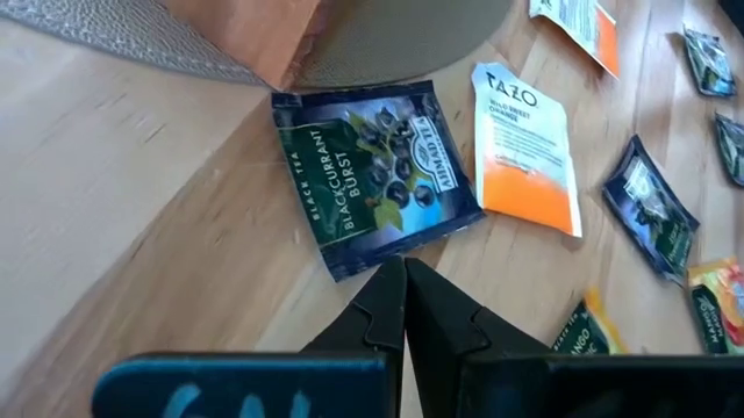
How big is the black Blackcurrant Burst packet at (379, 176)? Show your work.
Physical size ≈ 6.6 cm
Edges: (346, 90), (408, 250)
Size in the image = √((408 − 346)² + (250 − 90)²) = 172 px
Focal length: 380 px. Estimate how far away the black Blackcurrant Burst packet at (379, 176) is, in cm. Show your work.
Distance = focal length × physical size ÷ size in the image = 380 × 6.6 ÷ 172 = 14.6 cm
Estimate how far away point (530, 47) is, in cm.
21.9
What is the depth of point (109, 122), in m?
0.107
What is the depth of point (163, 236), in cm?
10.6
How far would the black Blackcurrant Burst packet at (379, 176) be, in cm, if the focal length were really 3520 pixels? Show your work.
Distance = focal length × physical size ÷ size in the image = 3520 × 6.6 ÷ 172 = 135.1 cm
